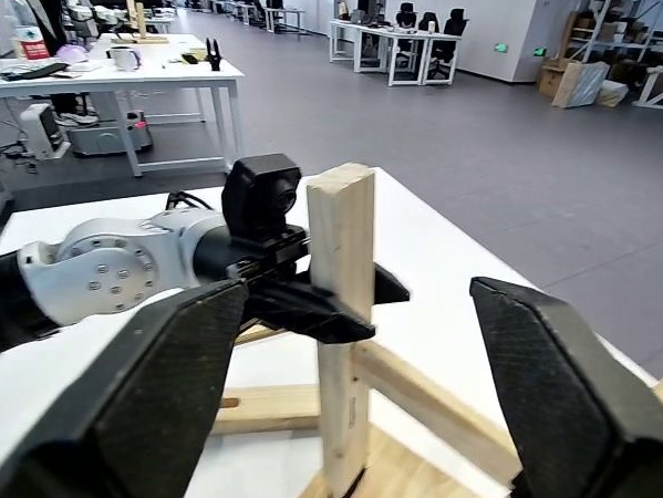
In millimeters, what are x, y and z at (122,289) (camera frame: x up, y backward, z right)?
(-28, -234, -140)

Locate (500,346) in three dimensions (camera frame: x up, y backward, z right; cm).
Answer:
(-2.4, -8.0, 4.2)

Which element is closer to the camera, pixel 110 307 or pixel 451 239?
pixel 110 307

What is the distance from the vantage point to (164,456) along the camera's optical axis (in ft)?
0.206

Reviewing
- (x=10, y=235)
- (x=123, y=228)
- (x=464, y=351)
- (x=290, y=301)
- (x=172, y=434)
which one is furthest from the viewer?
(x=10, y=235)

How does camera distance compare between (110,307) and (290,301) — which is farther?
(110,307)

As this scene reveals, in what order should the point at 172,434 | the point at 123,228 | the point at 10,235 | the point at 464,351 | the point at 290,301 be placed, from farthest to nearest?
the point at 10,235
the point at 464,351
the point at 123,228
the point at 290,301
the point at 172,434

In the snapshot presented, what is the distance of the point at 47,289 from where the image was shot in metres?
0.218

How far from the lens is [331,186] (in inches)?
5.93

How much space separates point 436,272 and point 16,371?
510 millimetres

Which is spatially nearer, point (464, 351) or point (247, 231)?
point (247, 231)

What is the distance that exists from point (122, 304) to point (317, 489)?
0.202 meters

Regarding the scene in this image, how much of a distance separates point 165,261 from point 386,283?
0.502 ft

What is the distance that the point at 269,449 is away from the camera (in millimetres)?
289

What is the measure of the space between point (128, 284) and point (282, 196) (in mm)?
125

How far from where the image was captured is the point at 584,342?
0.191 feet

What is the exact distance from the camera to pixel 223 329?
0.289 ft

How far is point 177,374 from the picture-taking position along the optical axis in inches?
2.69

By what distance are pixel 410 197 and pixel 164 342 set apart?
2.237ft

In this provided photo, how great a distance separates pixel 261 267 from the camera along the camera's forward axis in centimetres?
19.5

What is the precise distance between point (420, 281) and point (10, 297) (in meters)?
0.424

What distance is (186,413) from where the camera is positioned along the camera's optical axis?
70 millimetres

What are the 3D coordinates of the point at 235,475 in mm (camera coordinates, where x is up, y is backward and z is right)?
(-187, -273, -79)
